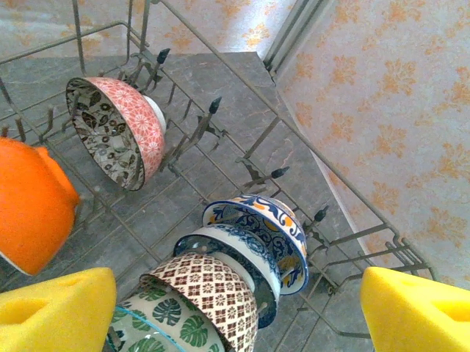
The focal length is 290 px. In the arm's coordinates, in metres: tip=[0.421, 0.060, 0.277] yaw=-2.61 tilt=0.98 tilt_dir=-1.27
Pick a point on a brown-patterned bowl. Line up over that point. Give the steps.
Brown-patterned bowl: at (204, 280)
Spot straight below the gripper: (178, 305)
Error right in the picture ≈ 0.015 m
Error up in the picture ≈ 0.016 m
Picture right, in the arm's axes = (cos(yaw), sin(yaw)) = (cos(-2.61), sin(-2.61)) = (-0.862, -0.507)
Picture up, in the arm's axes = (-sin(yaw), cos(yaw)) = (0.507, -0.862)
Move = error right · picture right + error up · picture up = 0.015 · (-0.862, -0.507) + 0.016 · (0.507, -0.862) = (-0.005, -0.021) m
New position = tip + move = (0.421, 0.060) + (-0.005, -0.021) = (0.416, 0.039) m
Distance to move = √((-0.005)² + (-0.021)²) = 0.022 m
Lined up already (within 0.02 m)? 0.022 ≥ 0.02, so no
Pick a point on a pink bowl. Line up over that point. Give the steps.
Pink bowl: at (116, 124)
Spot straight below the gripper: (178, 305)
Error right in the picture ≈ -0.079 m
Error up in the picture ≈ 0.187 m
Picture right, in the arm's axes = (cos(yaw), sin(yaw)) = (cos(-2.61), sin(-2.61)) = (-0.862, -0.507)
Picture up, in the arm's axes = (-sin(yaw), cos(yaw)) = (0.507, -0.862)
Move = error right · picture right + error up · picture up = -0.079 · (-0.862, -0.507) + 0.187 · (0.507, -0.862) = (0.163, -0.121) m
New position = tip + move = (0.421, 0.060) + (0.163, -0.121) = (0.584, -0.061) m
Distance to move = √(0.163² + (-0.121)²) = 0.203 m
Lined up already (within 0.02 m)? 0.203 ≥ 0.02, so no
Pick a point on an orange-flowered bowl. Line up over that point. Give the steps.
Orange-flowered bowl: at (38, 196)
Spot straight below the gripper: (178, 305)
Error right in the picture ≈ -0.105 m
Error up in the picture ≈ 0.066 m
Picture right, in the arm's axes = (cos(yaw), sin(yaw)) = (cos(-2.61), sin(-2.61)) = (-0.862, -0.507)
Picture up, in the arm's axes = (-sin(yaw), cos(yaw)) = (0.507, -0.862)
Move = error right · picture right + error up · picture up = -0.105 · (-0.862, -0.507) + 0.066 · (0.507, -0.862) = (0.124, -0.004) m
New position = tip + move = (0.421, 0.060) + (0.124, -0.004) = (0.545, 0.056) m
Distance to move = √(0.124² + (-0.004)²) = 0.124 m
Lined up already (within 0.02 m)? 0.124 ≥ 0.02, so no
